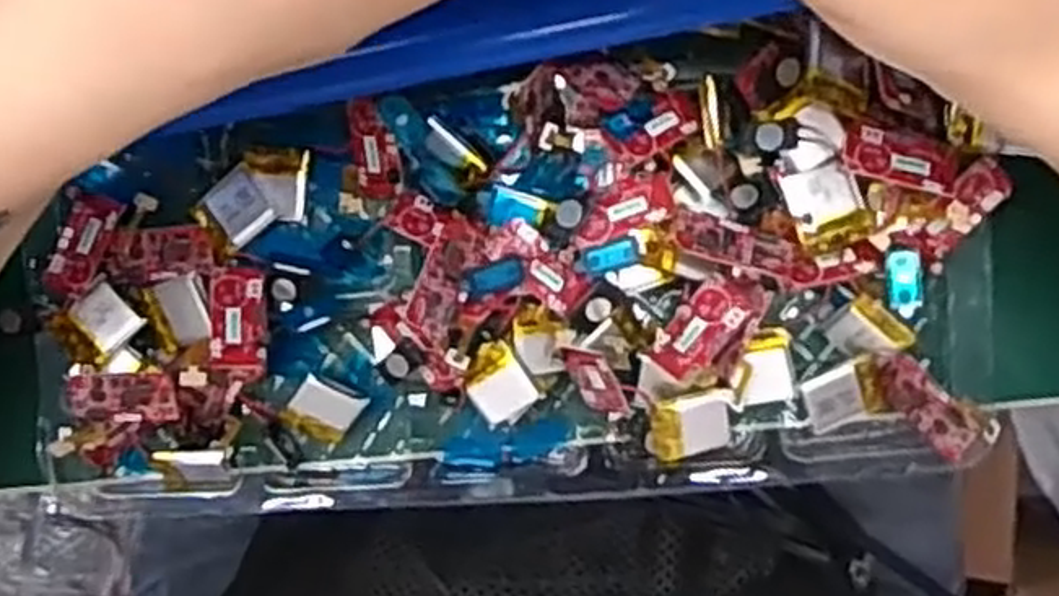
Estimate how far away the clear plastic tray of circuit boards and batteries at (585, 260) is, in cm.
30.5
